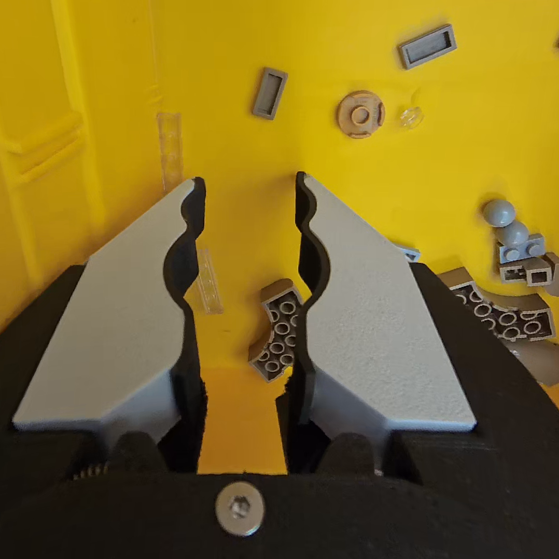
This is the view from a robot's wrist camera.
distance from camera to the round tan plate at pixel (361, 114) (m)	0.136
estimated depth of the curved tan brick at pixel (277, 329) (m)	0.182
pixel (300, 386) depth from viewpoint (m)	0.080
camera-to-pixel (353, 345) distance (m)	0.079
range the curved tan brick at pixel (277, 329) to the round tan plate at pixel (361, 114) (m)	0.093
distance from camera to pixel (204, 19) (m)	0.120
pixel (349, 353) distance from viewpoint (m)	0.077
